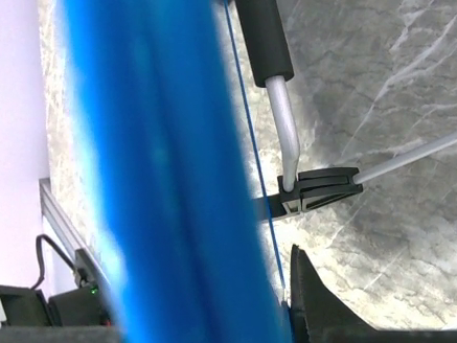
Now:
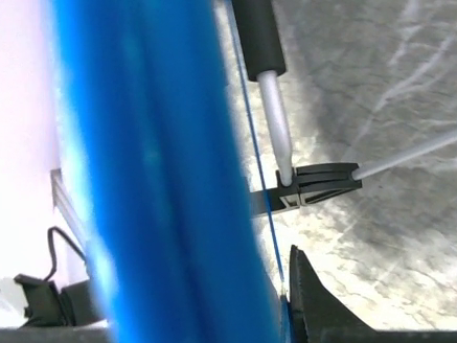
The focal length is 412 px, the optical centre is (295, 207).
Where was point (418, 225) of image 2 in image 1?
[423, 212]
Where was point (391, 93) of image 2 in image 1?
[393, 80]
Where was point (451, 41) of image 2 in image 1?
[454, 24]
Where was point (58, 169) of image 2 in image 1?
[46, 178]
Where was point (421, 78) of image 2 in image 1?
[424, 63]
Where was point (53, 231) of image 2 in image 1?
[42, 239]
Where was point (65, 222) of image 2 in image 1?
[53, 231]
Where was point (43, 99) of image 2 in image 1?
[33, 107]
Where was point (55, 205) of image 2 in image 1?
[43, 214]
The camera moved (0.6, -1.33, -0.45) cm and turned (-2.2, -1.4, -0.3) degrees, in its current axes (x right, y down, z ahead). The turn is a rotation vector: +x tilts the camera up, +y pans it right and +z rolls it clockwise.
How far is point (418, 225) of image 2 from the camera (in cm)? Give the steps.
Same point in image 1: (423, 212)
Lens distortion: small
With the camera's turn undone = (423, 212) rotated by (2.2, 1.4, 0.3) degrees = (434, 197)
Parallax in y = 197 - 225 = -28 px
Pixels from centre = 197 - 207 = -10 px
Depth = (focal length * move down - pixels from centre * move ahead) / parallax = (412 * (-1.33) - (-10) * (-0.45)) / (-28) = (-547.96 - 4.5) / (-28) = -552.46 / (-28) = 19.7 cm
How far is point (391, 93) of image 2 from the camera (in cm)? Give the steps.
Same point in image 1: (393, 80)
Lens distortion: small
With the camera's turn undone = (393, 80) rotated by (2.2, 1.4, 0.3) degrees = (406, 62)
Parallax in y = 62 - 93 = -31 px
Pixels from centre = 62 - 207 = -145 px
Depth = (focal length * move down - pixels from centre * move ahead) / parallax = (412 * (-1.33) - (-145) * (-0.45)) / (-31) = (-547.96 - 65.25) / (-31) = -613.21 / (-31) = 19.8 cm
